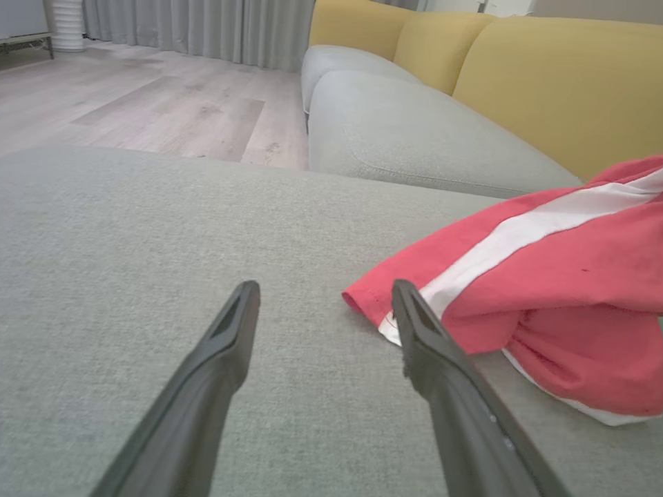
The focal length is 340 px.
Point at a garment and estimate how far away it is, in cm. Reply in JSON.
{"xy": [572, 276], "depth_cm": 18.5}
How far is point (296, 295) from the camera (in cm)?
22.2
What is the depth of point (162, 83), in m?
2.08
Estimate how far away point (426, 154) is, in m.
0.63
